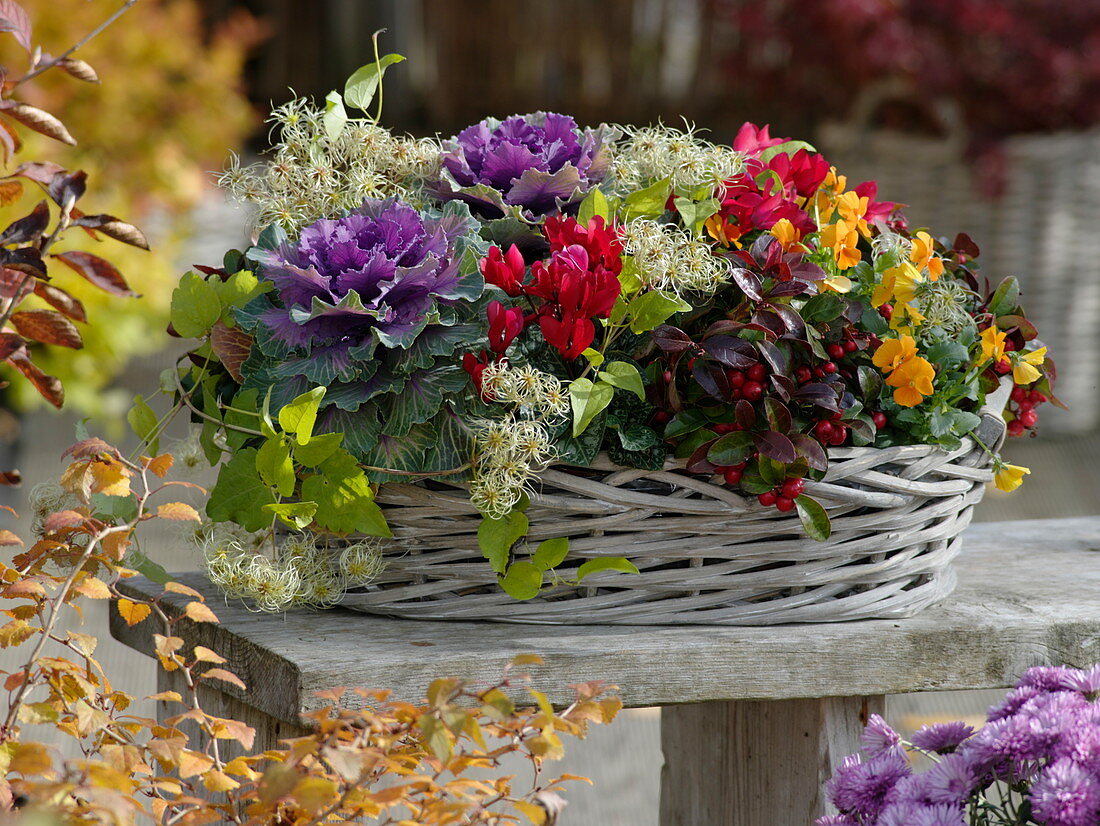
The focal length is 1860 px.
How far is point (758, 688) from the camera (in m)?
1.29
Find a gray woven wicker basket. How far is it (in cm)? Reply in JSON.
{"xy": [699, 542], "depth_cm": 130.2}
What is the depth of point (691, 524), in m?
1.29
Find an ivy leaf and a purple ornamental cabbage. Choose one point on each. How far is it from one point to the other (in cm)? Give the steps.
Ivy leaf: pixel (344, 497), depth ~ 128.6 cm
Purple ornamental cabbage: pixel (366, 278), depth ~ 128.0 cm
Gap across the image ~ 15.1 cm
Depth gap = 128.6 - 128.0 = 0.6 cm
Total distance = sqrt(gap across the image**2 + depth gap**2) = sqrt(15.1**2 + 0.6**2) = 15.1 cm
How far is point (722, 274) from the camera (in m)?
1.30
